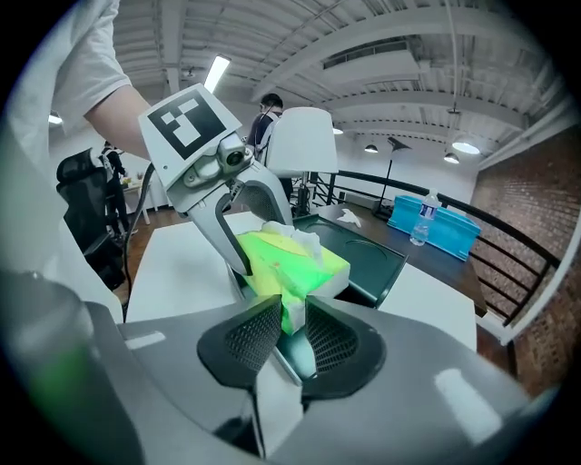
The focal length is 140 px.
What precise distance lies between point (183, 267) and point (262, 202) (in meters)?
0.246

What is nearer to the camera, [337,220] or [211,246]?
[211,246]

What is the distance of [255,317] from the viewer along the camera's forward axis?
0.235 ft

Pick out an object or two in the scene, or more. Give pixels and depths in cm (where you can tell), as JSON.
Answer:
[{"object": "tissue pack", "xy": [286, 268], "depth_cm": 11.6}, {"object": "container", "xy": [368, 250], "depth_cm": 23.8}, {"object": "bottle", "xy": [422, 226]}]

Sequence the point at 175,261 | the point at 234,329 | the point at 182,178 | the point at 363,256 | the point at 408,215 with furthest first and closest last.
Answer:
the point at 408,215, the point at 175,261, the point at 363,256, the point at 182,178, the point at 234,329

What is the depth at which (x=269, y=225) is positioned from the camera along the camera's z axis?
0.539 ft

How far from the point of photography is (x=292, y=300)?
102 mm

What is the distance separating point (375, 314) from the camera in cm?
6.8

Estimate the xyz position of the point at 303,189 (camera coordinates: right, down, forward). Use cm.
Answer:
(3.7, -13.3, 44.0)

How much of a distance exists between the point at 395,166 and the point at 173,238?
5.534 m

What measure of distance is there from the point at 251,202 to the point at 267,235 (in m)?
0.068

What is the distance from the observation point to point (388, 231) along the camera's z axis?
1.775 feet

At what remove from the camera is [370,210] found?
32.69 inches

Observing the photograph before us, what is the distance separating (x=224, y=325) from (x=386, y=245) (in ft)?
1.694

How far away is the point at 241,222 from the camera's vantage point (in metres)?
0.489

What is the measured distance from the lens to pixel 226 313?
6.5 centimetres

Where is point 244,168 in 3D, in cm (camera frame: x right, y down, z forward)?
(-5.6, -7.2, 14.7)

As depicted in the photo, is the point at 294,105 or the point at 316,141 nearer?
the point at 316,141
